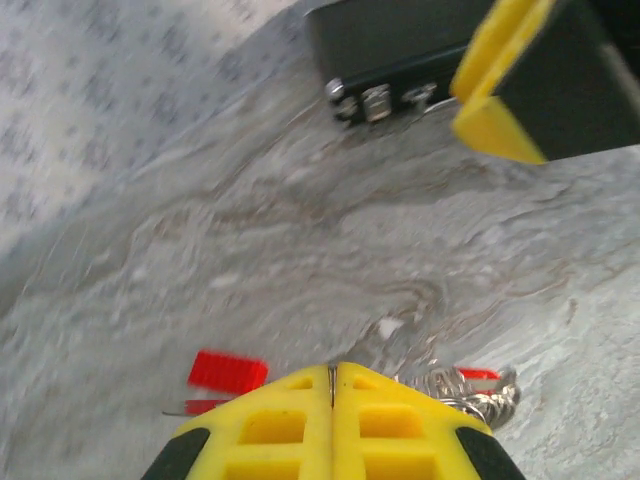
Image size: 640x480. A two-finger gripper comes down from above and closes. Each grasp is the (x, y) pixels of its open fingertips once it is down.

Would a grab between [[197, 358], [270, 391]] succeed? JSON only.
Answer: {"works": true}

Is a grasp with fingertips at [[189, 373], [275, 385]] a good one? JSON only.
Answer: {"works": true}

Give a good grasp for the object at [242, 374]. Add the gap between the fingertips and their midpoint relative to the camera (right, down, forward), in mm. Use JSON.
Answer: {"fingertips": [[222, 407], [240, 348]], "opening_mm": 52, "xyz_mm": [-83, 122, 348]}

